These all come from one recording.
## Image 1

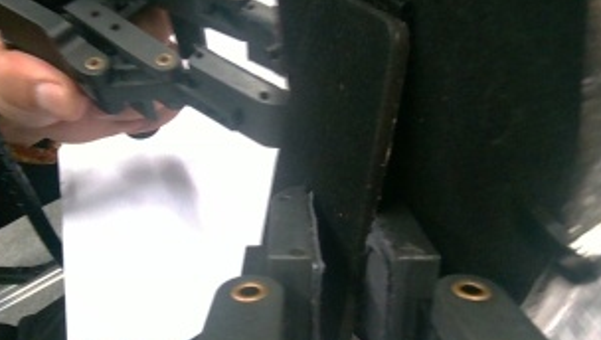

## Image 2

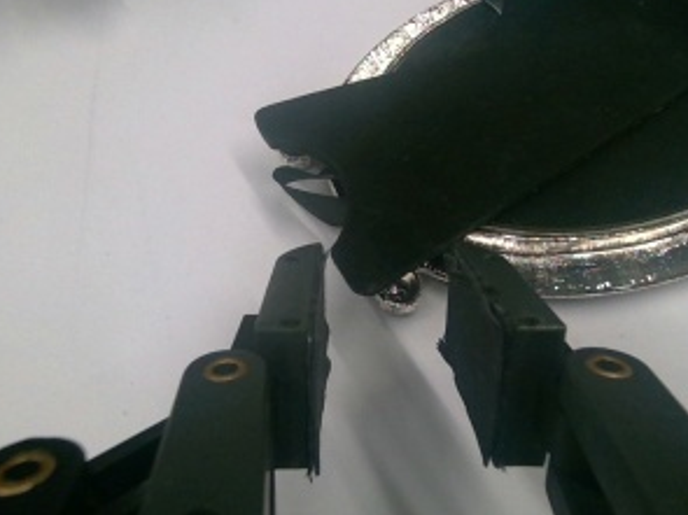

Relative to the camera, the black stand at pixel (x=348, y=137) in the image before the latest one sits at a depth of 3.3 in.
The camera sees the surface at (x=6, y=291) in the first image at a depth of 40.8 in.
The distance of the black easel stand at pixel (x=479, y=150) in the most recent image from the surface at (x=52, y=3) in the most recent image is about 7.6 in.
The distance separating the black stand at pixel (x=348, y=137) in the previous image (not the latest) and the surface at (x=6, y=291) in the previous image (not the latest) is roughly 49.1 in.
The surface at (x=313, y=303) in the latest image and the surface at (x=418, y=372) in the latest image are 2.2 in apart.
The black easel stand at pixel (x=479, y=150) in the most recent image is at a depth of 5.7 in.
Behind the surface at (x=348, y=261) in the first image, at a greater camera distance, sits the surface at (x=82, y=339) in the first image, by 4.4 in.
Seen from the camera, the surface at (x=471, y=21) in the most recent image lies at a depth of 6.9 in.
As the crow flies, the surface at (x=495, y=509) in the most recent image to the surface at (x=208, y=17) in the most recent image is 7.7 in.
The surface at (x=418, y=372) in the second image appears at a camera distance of 4.9 in.
